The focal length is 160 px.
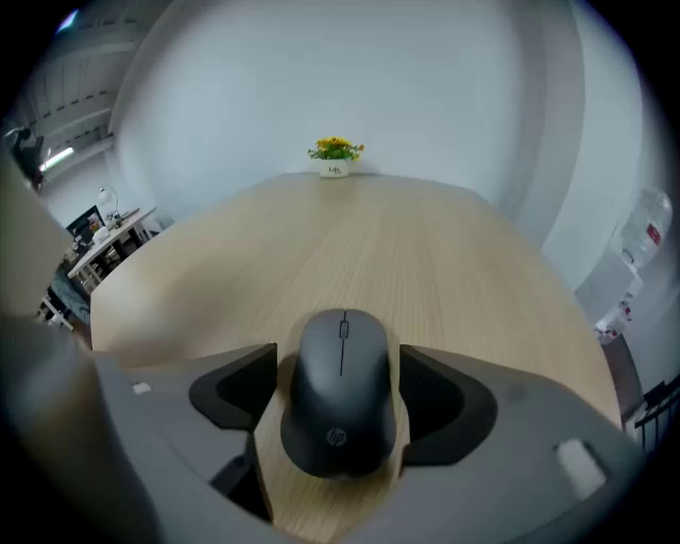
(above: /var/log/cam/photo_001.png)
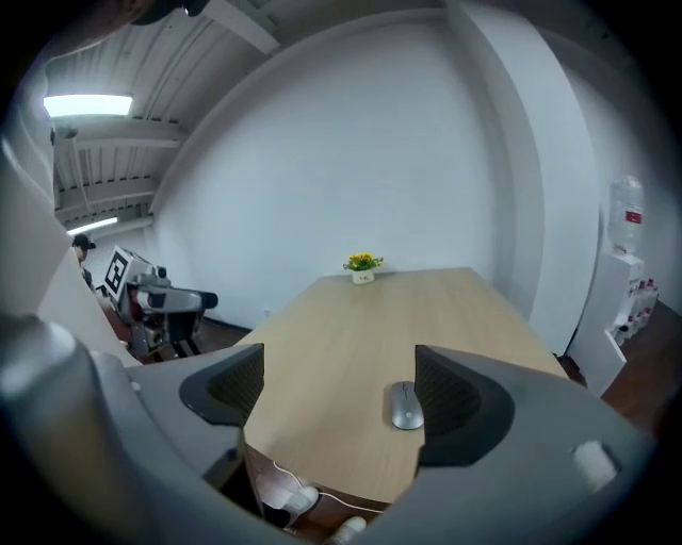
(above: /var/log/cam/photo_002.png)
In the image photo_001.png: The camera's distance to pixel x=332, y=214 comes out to 32 cm.
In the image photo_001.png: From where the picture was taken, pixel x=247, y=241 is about 25 cm away.
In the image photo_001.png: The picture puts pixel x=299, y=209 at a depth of 35 cm.
